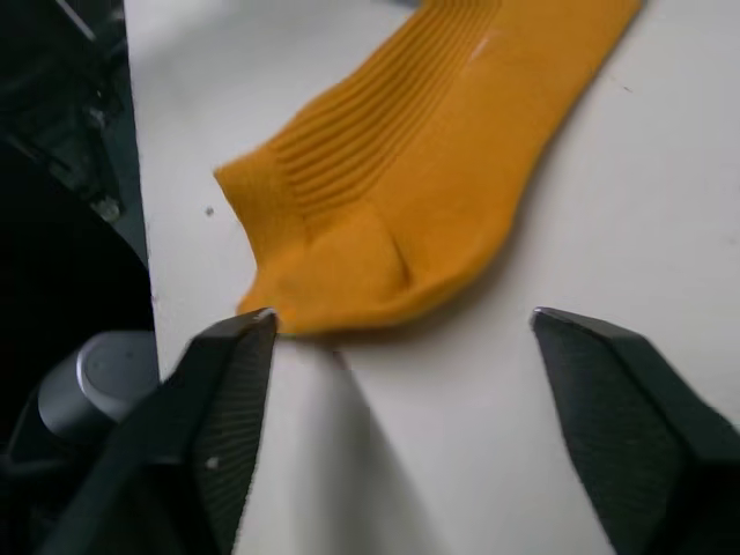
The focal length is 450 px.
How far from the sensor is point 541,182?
130 millimetres

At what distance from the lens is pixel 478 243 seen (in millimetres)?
113

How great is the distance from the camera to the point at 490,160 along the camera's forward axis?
127mm

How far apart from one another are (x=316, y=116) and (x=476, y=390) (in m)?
0.094

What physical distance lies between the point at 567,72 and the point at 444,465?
4.70 inches

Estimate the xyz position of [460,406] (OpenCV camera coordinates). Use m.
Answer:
(0.021, 0.030, 0.103)

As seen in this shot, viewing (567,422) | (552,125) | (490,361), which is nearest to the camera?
(567,422)

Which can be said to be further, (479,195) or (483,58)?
(483,58)

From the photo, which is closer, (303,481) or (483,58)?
(303,481)

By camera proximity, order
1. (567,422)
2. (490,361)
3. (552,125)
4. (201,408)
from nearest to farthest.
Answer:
1. (201,408)
2. (567,422)
3. (490,361)
4. (552,125)

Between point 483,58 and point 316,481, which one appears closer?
point 316,481

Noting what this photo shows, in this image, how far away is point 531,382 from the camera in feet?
0.330

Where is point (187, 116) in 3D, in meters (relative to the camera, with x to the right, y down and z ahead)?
(-0.090, -0.079, 0.224)

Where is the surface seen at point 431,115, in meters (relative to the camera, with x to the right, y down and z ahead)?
(0.020, -0.051, 0.145)

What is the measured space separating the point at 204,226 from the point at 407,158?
0.266 feet

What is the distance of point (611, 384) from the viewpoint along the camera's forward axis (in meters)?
0.072

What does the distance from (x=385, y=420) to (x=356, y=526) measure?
2.3cm

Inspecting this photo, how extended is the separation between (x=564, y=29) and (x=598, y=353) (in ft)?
0.382

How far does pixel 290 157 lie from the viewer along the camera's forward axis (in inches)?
5.32

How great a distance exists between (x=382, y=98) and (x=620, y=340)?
106mm

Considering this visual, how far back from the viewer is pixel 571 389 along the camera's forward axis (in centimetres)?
8.5

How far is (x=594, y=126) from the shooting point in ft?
0.445

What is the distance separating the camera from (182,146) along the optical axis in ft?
0.686
